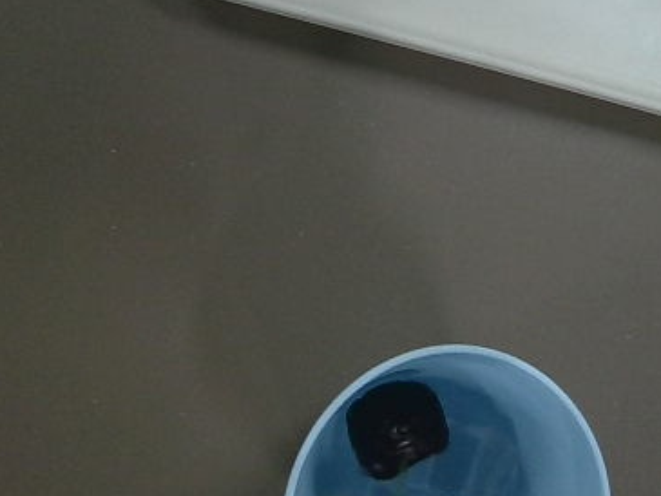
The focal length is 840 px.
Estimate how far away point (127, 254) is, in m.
0.27
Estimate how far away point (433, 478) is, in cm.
25.5
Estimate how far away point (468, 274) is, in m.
0.29
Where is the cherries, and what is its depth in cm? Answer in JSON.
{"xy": [401, 429], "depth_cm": 24.0}
